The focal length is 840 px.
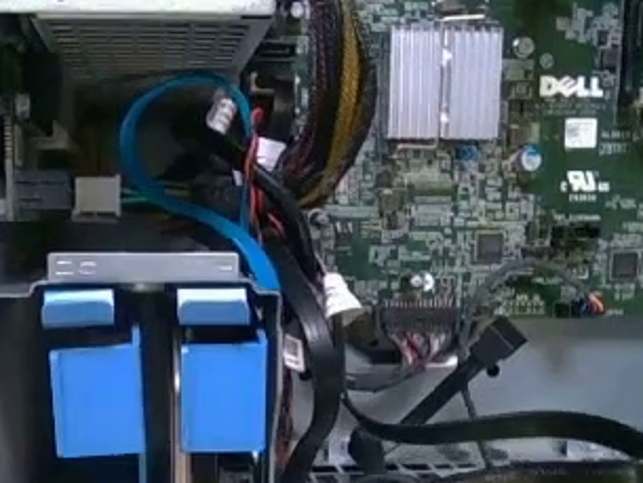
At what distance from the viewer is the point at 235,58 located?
0.225 meters

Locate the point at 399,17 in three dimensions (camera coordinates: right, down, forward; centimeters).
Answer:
(2.8, -8.4, 34.0)

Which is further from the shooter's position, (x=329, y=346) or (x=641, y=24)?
(x=641, y=24)

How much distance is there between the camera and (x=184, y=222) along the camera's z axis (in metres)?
0.252

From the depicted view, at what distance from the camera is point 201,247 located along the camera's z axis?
0.249 m

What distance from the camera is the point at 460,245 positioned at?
0.349m

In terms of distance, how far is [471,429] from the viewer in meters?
0.345

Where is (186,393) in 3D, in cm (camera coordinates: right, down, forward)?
(-3.2, 3.6, 19.1)

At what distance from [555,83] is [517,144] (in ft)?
0.093

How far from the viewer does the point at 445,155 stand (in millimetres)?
346

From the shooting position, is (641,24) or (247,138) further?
(641,24)

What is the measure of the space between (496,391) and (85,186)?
0.211 meters

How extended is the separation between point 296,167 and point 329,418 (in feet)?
0.277

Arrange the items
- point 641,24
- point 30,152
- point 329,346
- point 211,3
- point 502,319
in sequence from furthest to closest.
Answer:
point 641,24
point 502,319
point 329,346
point 30,152
point 211,3

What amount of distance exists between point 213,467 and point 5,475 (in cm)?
6.2

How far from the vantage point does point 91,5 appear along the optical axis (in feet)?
0.578

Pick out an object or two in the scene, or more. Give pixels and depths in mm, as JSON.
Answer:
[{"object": "green circuit board", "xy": [620, 192], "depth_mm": 363}, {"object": "silver finned heatsink", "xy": [445, 81], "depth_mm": 339}]

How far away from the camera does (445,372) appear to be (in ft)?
1.168
